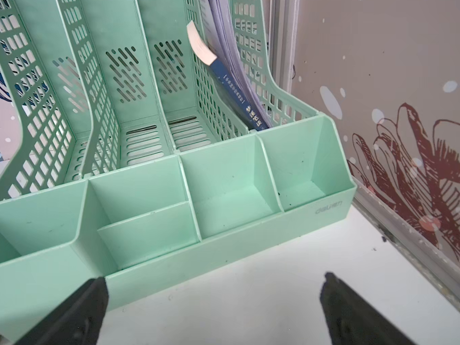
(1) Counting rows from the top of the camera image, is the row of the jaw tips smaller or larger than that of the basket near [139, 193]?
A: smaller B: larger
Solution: B: larger
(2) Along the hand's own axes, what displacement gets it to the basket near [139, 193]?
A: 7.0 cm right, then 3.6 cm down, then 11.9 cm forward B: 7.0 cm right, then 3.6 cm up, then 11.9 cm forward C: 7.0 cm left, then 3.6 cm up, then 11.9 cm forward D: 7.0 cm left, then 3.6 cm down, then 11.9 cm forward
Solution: D: 7.0 cm left, then 3.6 cm down, then 11.9 cm forward
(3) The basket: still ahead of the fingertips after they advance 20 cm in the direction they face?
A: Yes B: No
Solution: B: No
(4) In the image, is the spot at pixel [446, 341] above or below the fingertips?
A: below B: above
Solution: A: below
